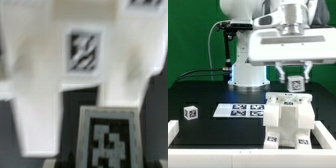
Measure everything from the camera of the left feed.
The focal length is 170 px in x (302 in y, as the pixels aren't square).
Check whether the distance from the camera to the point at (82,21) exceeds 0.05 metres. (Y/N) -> Y.
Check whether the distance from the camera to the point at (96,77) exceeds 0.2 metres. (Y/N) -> N.
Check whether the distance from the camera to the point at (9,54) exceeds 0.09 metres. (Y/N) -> Y.
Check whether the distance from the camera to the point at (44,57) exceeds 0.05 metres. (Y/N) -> Y.
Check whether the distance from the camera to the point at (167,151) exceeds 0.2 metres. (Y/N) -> Y.
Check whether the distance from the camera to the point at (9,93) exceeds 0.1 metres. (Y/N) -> Y.
